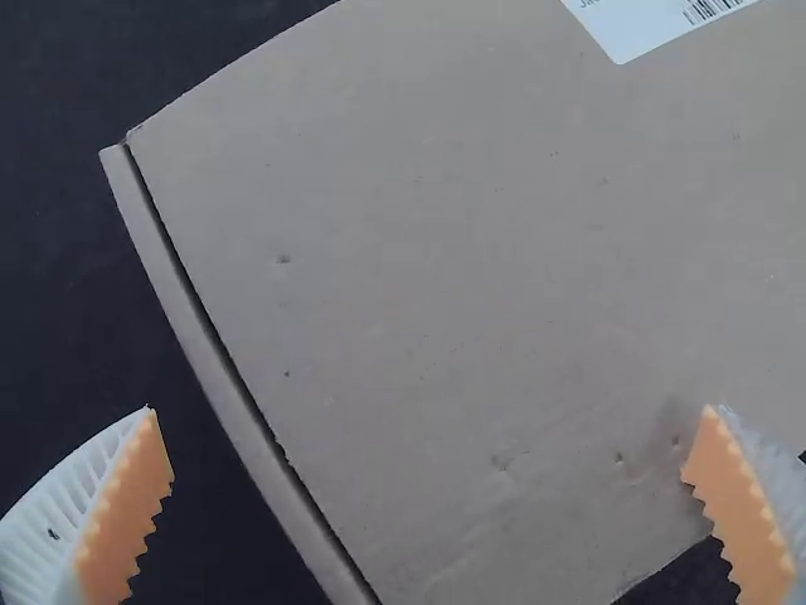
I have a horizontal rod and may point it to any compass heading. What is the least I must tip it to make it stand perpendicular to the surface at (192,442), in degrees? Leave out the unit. 90
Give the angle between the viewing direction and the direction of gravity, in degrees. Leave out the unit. 14
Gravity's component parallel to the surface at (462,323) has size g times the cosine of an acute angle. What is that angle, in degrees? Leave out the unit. 86
